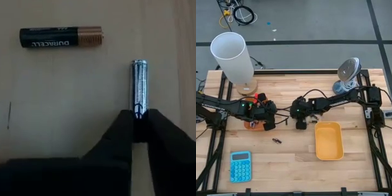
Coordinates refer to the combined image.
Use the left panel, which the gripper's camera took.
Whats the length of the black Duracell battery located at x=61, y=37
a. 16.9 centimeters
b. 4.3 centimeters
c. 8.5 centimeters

b

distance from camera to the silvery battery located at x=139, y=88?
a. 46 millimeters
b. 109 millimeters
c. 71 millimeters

b

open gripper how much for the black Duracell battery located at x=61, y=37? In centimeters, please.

1.0 centimeters

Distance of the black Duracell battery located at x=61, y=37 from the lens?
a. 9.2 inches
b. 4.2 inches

b

